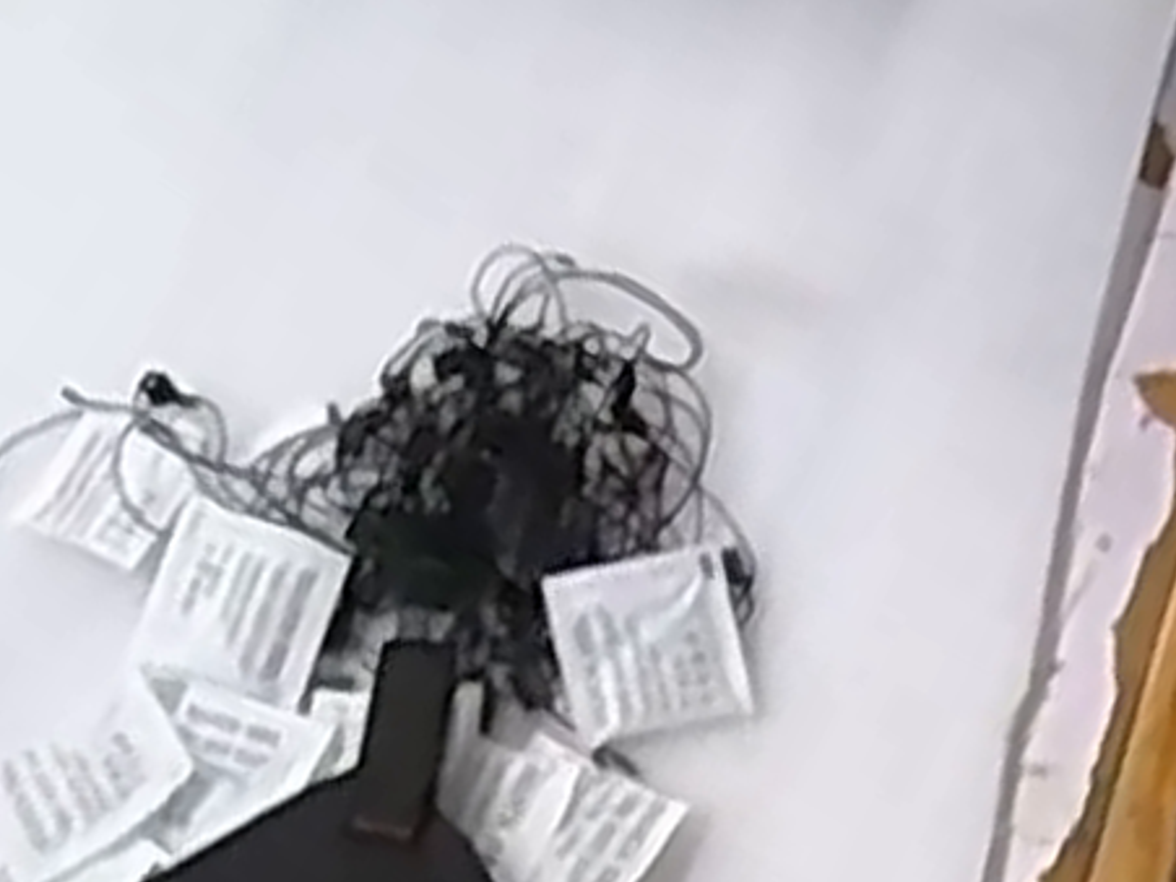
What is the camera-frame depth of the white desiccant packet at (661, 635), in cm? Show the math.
Edges: (557, 666), (740, 628)
True size parallel to the image plane: about 4.2 cm
Apparent size = sqrt((740 - 557)^2 + (666 - 628)^2) = 187 px
Focal length: about 2020 px
Distance = focal length * true size / apparent size = 2020 * 4.2 / 187 = 45.4 cm
